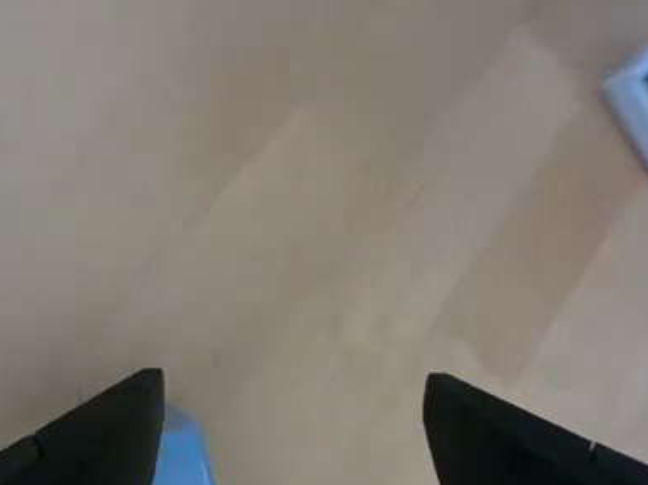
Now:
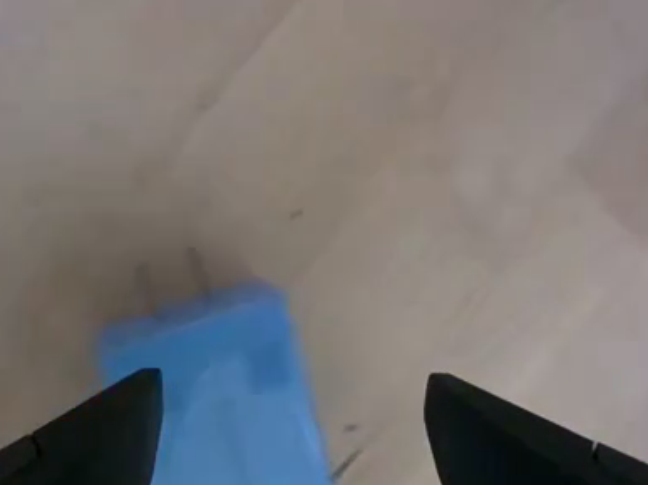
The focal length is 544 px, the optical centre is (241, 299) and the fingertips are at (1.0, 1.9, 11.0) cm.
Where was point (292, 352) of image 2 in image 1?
[208, 472]
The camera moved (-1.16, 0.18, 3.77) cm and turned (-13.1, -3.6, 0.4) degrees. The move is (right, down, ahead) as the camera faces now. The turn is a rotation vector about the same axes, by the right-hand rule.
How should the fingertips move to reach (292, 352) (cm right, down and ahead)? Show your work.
Same point in image 1: (208, 472)
Lens distortion: small
Corrected for the turn = (208, 472) rotated by (13.1, 3.6, -0.4) degrees = (244, 342)
Disparity in x = 244 − 292 = -48 px
Pixels from centre = 244 − 241 = 3 px
Depth = (focal length × move right − pixels from centre × move ahead) / disparity = (544 × (-1.16) − 3 × 3.77) / (-48) = (-631.04 − 11.31) / (-48) = -642.35 / (-48) = 13.4 cm
Right of the camera = (x − centre x) × depth / focal length = (292 − 241) × 13.4 / 544 = 1.3 cm
Down from the camera = (y − centre y) × depth / focal length = (352 − 299) × 13.4 / 544 = 1.3 cm
Offset = (right, down, depth) − fingertips = (1.3, 1.3, 13.4) − (1.0, 1.9, 11.0) = (0.3, -0.6, 2.4) cm
Between the fingers? no
